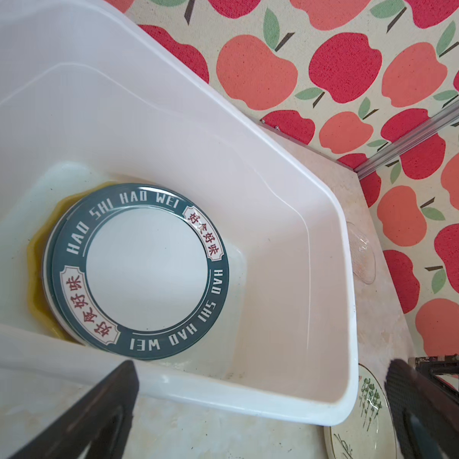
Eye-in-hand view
Q1. How far ahead along the tool axis is the white plastic bin located at <48, 102> from the TCP?
A1. roughly 0.176 m

Q2. What lateral offset separates the white plastic bin located at <48, 102> from the gripper's fingertips?
A2. 0.183 m to the left

Q3. Along the direction of approach, how far does the plate located at <135, 273> lie ahead of the tips?
A3. roughly 0.161 m

Q4. Does the plate located at <135, 273> appear on the left or right relative to the tool tip?
A4. left

Q5. wrist view, fingers at the white plastic bin located at <48, 102>, up or down?
A5. up

